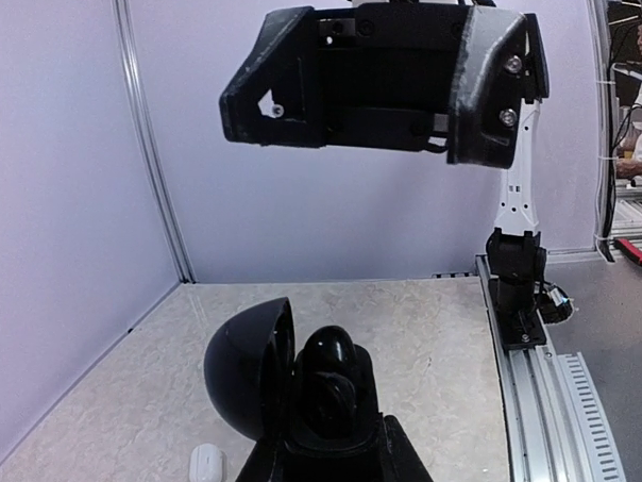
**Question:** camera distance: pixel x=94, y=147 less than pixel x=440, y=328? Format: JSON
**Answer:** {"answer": false}

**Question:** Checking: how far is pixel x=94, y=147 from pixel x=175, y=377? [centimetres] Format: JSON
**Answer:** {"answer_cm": 51.3}

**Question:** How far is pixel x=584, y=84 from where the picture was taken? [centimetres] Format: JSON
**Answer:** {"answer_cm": 56.5}

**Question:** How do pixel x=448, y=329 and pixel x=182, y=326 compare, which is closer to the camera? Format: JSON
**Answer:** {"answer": "pixel x=448, y=329"}

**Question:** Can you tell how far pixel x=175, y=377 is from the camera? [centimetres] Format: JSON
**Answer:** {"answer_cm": 56.3}

